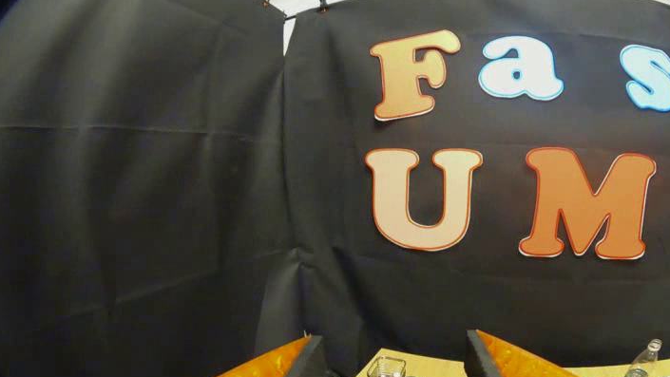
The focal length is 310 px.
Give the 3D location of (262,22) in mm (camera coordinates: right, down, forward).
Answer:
(-273, -637, 878)

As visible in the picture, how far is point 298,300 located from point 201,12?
1.031 metres

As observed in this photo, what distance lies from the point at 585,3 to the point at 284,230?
49.88 inches

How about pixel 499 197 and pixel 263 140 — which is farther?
pixel 263 140

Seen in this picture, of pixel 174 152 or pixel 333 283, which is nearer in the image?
pixel 174 152

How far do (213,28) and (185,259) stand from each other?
68.8cm

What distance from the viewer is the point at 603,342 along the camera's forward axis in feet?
1.589

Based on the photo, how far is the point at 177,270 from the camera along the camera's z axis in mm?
605

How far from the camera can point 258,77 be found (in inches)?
34.47

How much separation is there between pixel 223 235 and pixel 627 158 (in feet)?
3.475

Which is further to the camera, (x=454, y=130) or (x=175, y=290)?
(x=454, y=130)

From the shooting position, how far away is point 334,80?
0.988 meters

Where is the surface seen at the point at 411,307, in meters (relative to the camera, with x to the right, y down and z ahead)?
(0.226, 0.421, 0.859)

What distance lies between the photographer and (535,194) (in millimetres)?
646

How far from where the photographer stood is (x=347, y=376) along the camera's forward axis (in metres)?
0.942

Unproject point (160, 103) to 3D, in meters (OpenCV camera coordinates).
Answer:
(-0.406, -0.220, 0.588)

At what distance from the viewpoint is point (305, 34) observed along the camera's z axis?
99.8 centimetres

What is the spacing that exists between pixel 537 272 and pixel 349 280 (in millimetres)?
610

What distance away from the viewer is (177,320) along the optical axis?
1.890ft

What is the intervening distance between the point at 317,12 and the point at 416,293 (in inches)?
46.14

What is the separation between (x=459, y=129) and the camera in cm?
77.1
